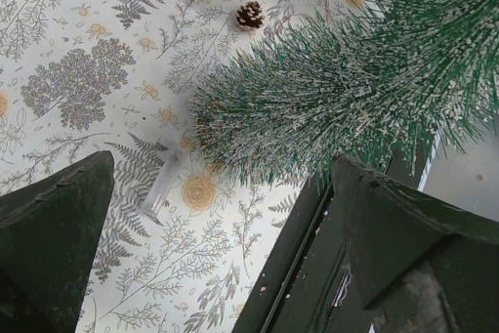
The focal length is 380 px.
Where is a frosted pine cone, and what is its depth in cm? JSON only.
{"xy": [250, 20], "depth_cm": 50.1}
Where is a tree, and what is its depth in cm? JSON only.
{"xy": [404, 85], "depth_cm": 17.3}
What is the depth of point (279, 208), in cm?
47.3
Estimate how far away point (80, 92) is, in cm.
42.6
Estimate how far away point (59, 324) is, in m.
0.10
